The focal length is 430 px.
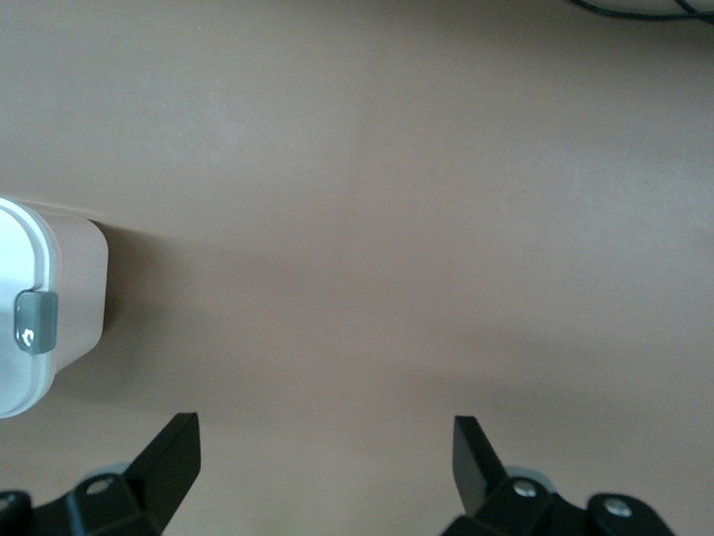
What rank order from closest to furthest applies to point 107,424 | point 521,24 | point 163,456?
point 163,456 < point 521,24 < point 107,424

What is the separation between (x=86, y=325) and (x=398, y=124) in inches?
18.80

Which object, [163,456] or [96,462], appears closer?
[163,456]

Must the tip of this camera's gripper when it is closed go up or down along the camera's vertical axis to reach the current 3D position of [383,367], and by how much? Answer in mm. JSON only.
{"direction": "down", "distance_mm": 78}

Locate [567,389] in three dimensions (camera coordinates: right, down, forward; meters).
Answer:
(0.292, 0.168, 0.603)

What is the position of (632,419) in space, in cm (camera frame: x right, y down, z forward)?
(38.6, 21.2, 60.6)

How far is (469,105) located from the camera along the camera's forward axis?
21.80 inches

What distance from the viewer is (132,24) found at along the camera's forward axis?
0.553 meters

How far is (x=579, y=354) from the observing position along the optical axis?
596mm

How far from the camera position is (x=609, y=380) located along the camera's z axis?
0.599m

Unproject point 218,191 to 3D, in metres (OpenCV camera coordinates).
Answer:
(-0.191, -0.105, 0.581)

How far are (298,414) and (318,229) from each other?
0.269 meters

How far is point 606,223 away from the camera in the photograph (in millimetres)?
569

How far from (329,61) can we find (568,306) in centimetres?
45.4

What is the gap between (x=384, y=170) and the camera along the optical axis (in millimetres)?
569

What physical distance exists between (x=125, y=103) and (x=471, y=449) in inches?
24.55

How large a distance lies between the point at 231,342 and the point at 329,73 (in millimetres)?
388

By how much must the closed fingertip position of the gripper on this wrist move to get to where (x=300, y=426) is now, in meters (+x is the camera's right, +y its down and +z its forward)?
(-0.075, 0.167, 0.462)

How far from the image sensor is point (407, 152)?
565mm

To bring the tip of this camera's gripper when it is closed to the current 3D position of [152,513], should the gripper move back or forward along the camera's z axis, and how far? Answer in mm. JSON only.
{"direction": "back", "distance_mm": 49}

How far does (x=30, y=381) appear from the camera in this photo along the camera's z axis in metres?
0.466

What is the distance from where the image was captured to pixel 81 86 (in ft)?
1.860

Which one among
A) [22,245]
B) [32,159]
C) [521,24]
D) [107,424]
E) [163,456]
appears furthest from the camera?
[107,424]

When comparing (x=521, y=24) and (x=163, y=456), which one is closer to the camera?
(x=163, y=456)

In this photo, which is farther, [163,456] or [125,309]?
[125,309]

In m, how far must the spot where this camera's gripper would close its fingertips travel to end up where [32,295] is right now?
0.433

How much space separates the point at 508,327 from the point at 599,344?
0.425 ft
